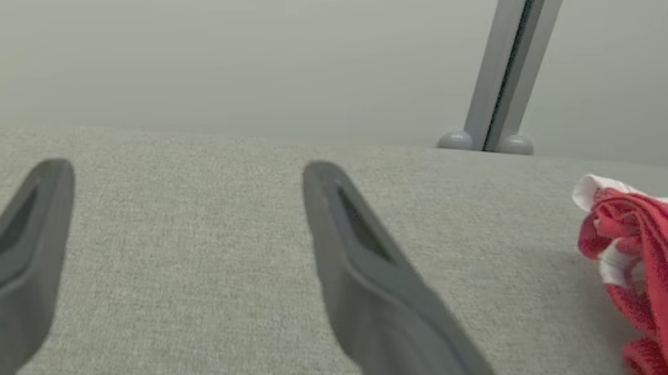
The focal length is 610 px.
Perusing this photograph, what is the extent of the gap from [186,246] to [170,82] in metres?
0.454

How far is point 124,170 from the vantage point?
38.5 cm

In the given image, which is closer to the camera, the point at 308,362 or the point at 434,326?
the point at 434,326

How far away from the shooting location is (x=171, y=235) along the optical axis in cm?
32.8

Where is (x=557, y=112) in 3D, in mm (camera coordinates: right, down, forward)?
(263, -92, 792)

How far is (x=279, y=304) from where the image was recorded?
0.962ft

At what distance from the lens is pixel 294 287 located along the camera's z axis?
30.6cm

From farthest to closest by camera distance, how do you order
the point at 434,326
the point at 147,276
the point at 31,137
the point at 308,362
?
the point at 31,137, the point at 147,276, the point at 308,362, the point at 434,326

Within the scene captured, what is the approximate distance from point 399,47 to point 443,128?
4.88 inches

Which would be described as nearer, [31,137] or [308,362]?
[308,362]

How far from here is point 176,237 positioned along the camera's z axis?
326mm

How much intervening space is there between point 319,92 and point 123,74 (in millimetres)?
244

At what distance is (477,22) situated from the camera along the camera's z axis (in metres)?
0.717

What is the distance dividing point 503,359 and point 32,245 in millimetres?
244

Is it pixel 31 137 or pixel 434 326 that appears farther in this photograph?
pixel 31 137

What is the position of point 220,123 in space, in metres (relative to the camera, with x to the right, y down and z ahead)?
(-0.143, -0.080, 0.758)

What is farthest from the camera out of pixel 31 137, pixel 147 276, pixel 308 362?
pixel 31 137

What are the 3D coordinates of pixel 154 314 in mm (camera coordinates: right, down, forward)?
(-83, 59, 276)

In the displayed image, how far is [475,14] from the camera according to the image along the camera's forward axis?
0.712 meters

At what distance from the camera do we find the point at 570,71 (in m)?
0.763

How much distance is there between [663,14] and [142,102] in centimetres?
60.4

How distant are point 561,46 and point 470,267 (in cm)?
49.2

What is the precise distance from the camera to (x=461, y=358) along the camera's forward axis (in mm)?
74
